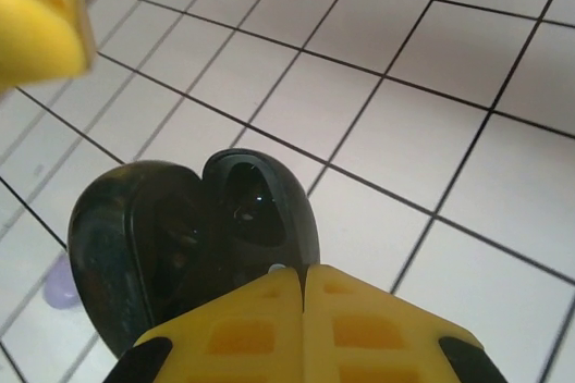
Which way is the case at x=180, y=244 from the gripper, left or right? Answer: Left
